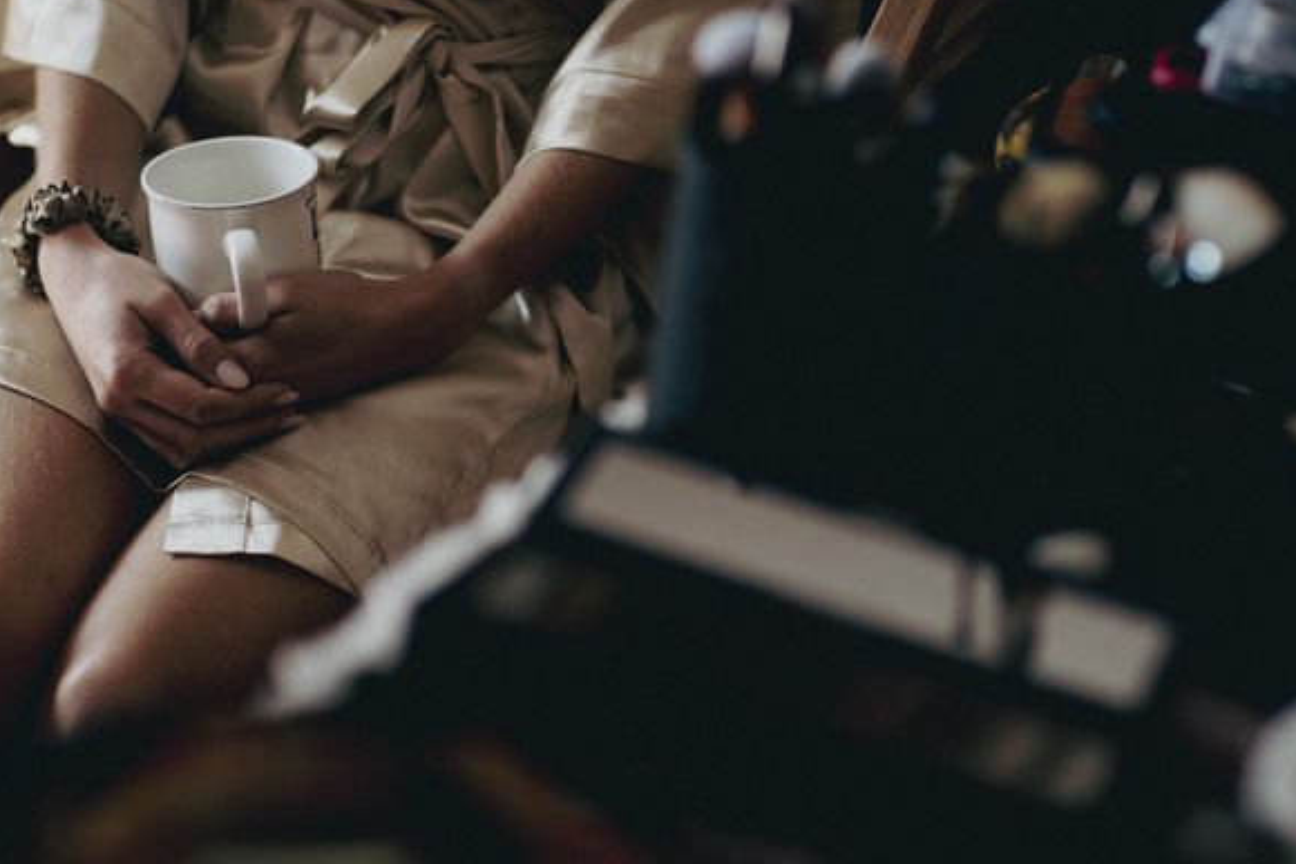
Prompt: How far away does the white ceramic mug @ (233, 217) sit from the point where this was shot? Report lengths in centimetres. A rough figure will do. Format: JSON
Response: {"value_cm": 92}

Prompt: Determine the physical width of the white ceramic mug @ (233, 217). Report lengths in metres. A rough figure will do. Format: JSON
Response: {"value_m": 0.09}

